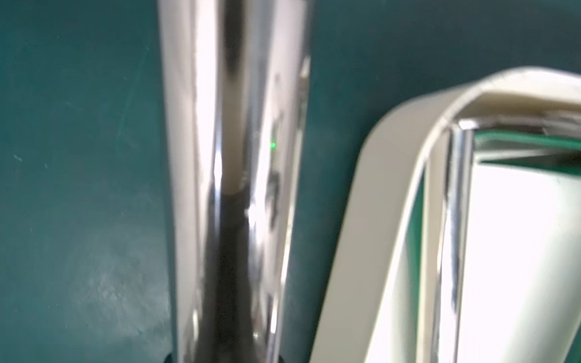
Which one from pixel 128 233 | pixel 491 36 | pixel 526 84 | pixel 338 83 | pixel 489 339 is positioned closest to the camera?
pixel 526 84

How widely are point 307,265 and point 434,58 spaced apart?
0.499 ft

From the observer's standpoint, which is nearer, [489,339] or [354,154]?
[354,154]

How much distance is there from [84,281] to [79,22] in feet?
0.52

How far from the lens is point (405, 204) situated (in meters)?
0.17

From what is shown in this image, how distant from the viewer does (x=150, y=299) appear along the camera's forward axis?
8.43 inches

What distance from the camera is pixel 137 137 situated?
19.9cm

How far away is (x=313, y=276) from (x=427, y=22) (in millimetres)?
172

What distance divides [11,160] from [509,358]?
379mm

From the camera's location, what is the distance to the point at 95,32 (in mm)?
185

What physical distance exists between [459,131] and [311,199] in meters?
0.09

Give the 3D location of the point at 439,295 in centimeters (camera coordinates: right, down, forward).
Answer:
(8.2, 6.2, 21.0)

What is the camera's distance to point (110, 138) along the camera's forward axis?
194mm

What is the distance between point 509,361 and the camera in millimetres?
285

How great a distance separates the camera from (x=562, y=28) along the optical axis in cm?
25.9

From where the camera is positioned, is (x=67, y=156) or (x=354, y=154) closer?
(x=67, y=156)

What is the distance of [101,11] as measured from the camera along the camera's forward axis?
18.4cm

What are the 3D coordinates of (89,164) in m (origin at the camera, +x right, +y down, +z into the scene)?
(-0.130, -0.011, 0.193)

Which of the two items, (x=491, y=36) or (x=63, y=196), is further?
(x=491, y=36)

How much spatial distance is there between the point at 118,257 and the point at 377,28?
0.721ft

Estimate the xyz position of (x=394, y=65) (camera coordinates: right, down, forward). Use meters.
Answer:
(0.064, -0.070, 0.235)

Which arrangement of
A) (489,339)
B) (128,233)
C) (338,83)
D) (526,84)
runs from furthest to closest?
1. (489,339)
2. (338,83)
3. (128,233)
4. (526,84)

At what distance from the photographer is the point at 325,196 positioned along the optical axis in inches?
9.28
